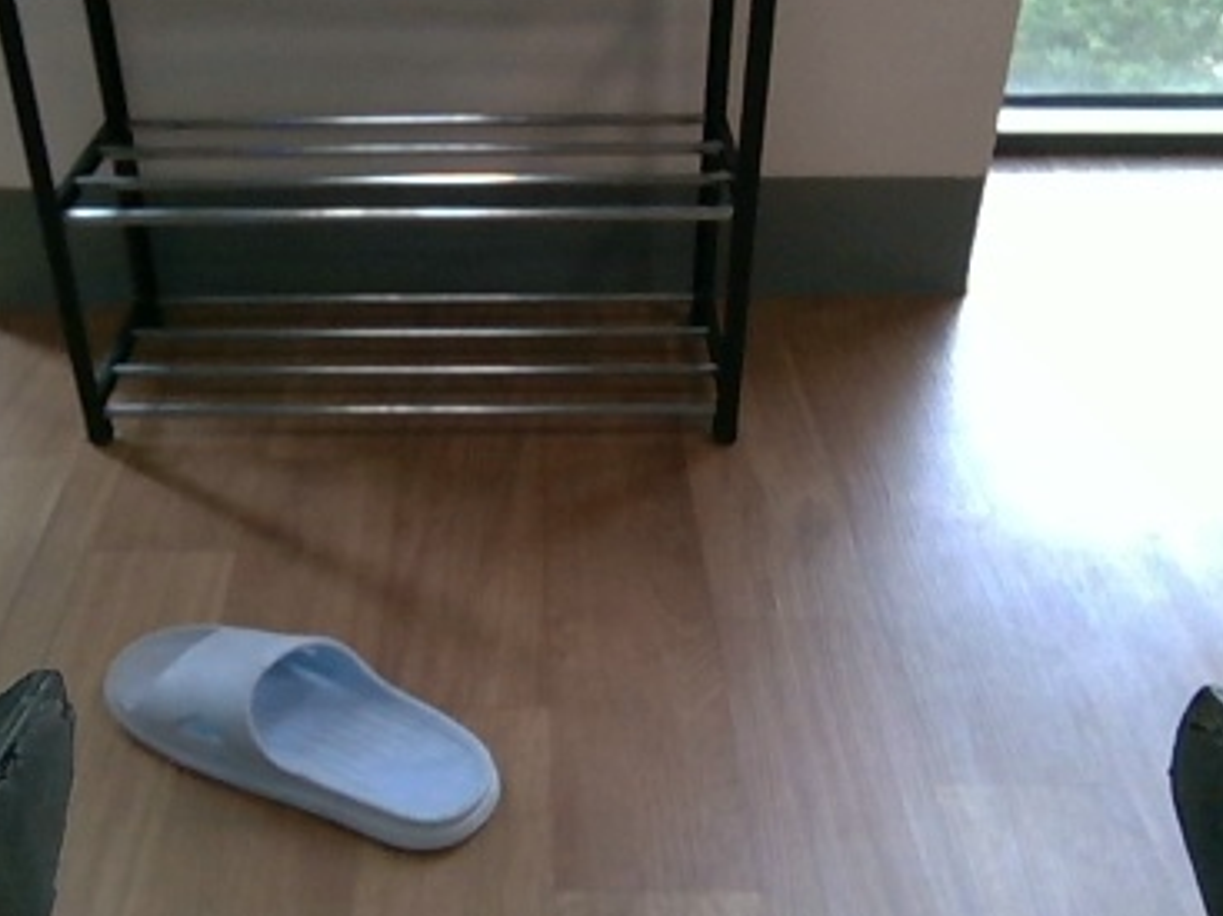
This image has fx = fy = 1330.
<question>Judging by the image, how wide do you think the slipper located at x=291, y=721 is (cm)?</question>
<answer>9.2 cm</answer>
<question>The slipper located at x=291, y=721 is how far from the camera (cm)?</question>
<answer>76.4 cm</answer>
